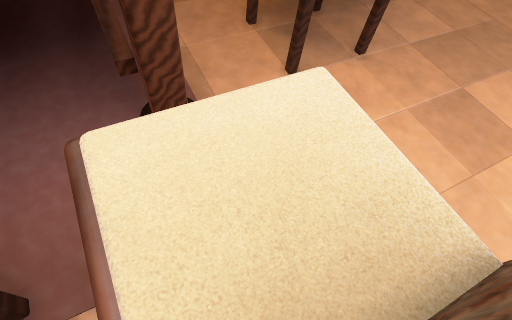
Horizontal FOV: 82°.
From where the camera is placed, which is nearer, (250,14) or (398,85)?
(398,85)

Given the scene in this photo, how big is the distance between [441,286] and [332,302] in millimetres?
122

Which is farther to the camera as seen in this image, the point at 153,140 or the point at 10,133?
the point at 10,133

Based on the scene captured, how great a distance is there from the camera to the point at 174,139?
38.4 cm

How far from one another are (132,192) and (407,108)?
1.240 metres

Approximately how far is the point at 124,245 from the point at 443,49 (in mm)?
1787

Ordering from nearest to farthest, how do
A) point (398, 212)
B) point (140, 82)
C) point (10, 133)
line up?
point (398, 212), point (10, 133), point (140, 82)

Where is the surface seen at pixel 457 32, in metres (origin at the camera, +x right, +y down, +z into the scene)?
(1.125, -0.712, 1.638)

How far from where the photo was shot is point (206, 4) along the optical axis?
5.112 feet

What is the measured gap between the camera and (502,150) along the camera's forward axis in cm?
117.3

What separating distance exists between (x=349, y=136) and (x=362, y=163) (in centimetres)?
4.6

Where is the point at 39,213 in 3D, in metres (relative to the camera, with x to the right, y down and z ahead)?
(-0.629, 0.155, 0.852)

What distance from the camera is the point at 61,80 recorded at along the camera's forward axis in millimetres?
1149

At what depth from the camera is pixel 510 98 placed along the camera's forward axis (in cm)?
135.9

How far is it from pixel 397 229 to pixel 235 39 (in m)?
1.285

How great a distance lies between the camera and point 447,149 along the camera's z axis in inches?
45.20

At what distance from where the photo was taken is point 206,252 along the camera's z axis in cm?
30.7

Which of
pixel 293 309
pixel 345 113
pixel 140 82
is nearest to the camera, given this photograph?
pixel 293 309

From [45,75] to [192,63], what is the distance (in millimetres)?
573

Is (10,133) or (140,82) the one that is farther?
(140,82)

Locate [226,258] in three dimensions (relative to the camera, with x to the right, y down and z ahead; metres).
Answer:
(-0.031, 0.103, 0.306)

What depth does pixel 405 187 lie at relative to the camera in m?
0.376

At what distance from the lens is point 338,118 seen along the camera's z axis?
0.433 m
